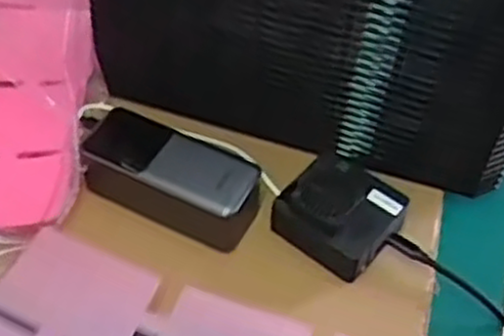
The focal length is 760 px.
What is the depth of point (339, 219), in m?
0.54
